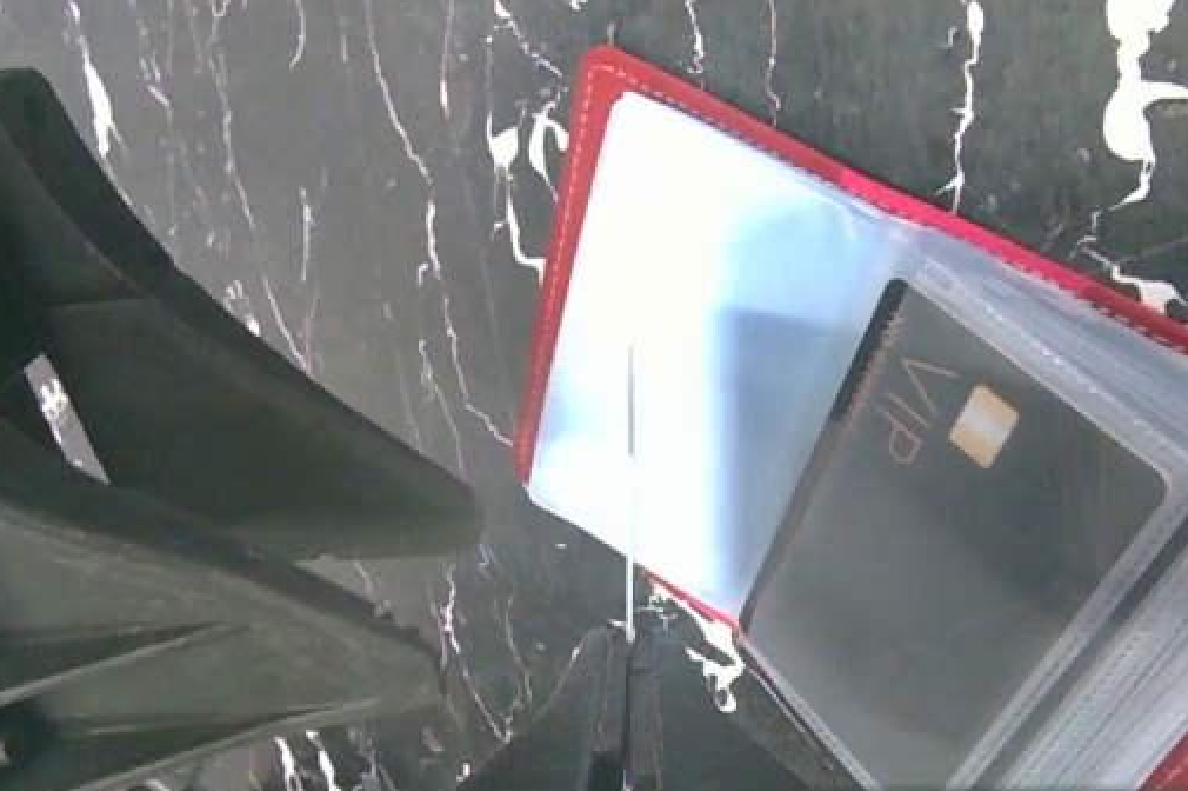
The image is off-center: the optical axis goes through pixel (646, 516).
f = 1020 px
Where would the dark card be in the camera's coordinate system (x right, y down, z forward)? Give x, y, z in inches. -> (2.0, -0.1, 6.3)
